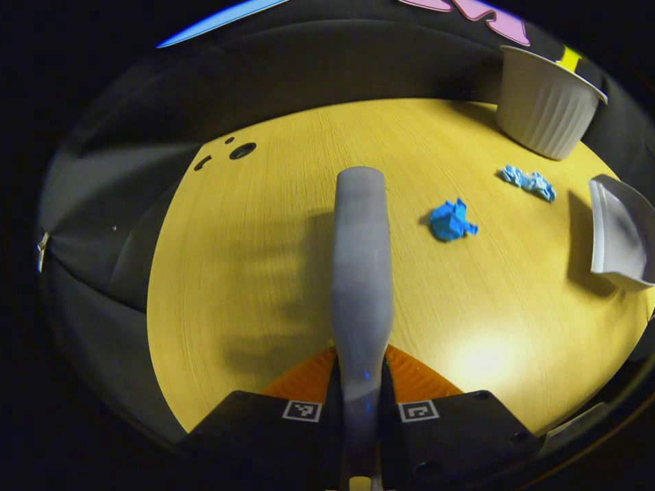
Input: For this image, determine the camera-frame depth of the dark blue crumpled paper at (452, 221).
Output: 16.3 cm
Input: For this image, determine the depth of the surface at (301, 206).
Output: 24.6 cm
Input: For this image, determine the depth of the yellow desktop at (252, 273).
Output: 21.2 cm
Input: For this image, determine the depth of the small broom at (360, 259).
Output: 11.6 cm
